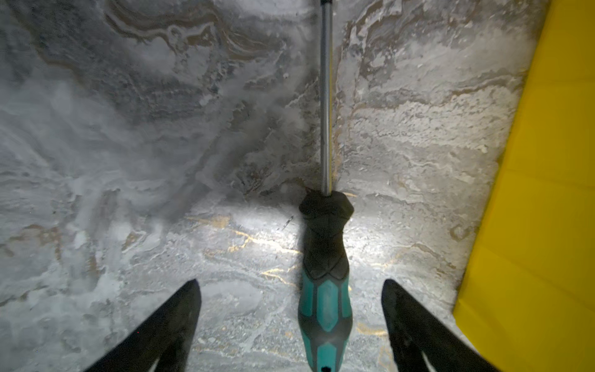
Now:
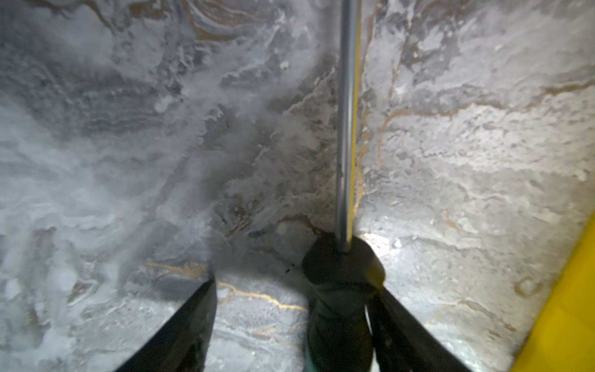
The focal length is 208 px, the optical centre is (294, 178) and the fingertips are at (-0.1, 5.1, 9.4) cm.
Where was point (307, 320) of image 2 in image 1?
[303, 261]
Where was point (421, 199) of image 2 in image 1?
[379, 166]
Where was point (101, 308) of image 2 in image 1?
[146, 255]
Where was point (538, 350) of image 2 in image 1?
[471, 281]
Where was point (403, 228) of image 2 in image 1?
[368, 187]
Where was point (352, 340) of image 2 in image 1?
[334, 252]
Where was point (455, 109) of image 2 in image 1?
[396, 104]
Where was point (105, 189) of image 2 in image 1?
[159, 160]
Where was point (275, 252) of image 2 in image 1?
[279, 207]
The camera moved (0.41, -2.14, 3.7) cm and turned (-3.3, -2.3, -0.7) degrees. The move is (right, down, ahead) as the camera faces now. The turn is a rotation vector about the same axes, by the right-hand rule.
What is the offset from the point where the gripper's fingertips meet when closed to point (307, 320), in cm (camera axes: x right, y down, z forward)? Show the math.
In image 1: (303, 261)
Lens distortion: small
Without the rotation = (303, 261) rotated by (3.3, 2.3, 0.7) degrees = (310, 248)
Shift in y = 248 - 320 = -72 px
Pixels from centre = 248 - 178 = 70 px
Depth = (focal length * move down - pixels from centre * move ahead) / shift = (208 * (-2.14) - 70 * 3.7) / (-72) = (-445.12 - 259) / (-72) = -704.12 / (-72) = 9.8 cm
Right of the camera ≈ 0.6 cm
Down from the camera ≈ 6.3 cm
Offset = (right, down, depth) - fingertips = (0.6, 6.3, 9.8) - (-0.1, 5.1, 9.4) = (0.7, 1.2, 0.4) cm
Between the fingers? maybe
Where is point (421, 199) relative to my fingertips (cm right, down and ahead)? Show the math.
In image 1: (379, 166)
Lens distortion: small
Without the rotation = (379, 166) rotated by (3.3, 2.3, 0.7) degrees = (390, 155)
Shift in y = 155 - 199 = -44 px
Pixels from centre = 155 - 178 = -23 px
Depth = (focal length * move down - pixels from centre * move ahead) / shift = (208 * (-2.14) - (-23) * 3.7) / (-44) = (-445.12 - (-85.1)) / (-44) = -360.02 / (-44) = 8.2 cm
Right of the camera = (x - centre x) * depth / focal length = (421 - 294) * 8.2 / 208 = 5.0 cm
Down from the camera = (y - centre y) * depth / focal length = (199 - 178) * 8.2 / 208 = 0.8 cm
Offset = (right, down, depth) - fingertips = (5.0, 0.8, 8.2) - (-0.1, 5.1, 9.4) = (5.1, -4.3, -1.2) cm
Between the fingers? no
